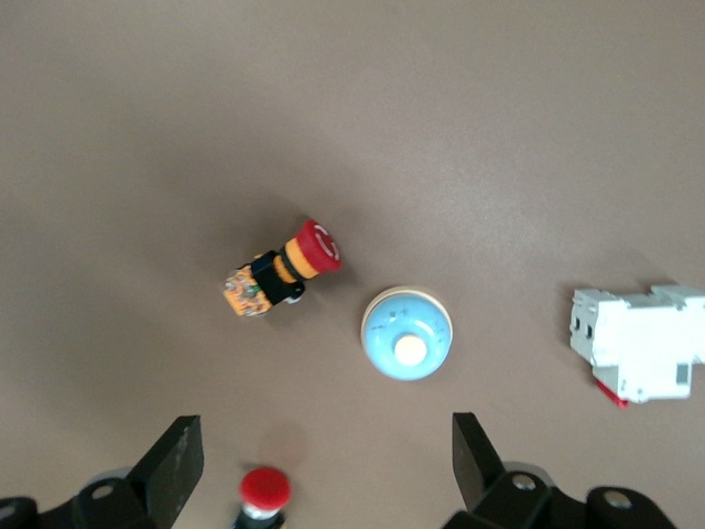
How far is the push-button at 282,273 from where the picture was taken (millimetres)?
281 millimetres
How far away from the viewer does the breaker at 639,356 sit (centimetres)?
26.9 centimetres
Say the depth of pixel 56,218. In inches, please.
12.2 inches
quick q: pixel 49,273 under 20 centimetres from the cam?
no
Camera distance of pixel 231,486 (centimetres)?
34.2 centimetres
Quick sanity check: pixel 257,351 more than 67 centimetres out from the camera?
no
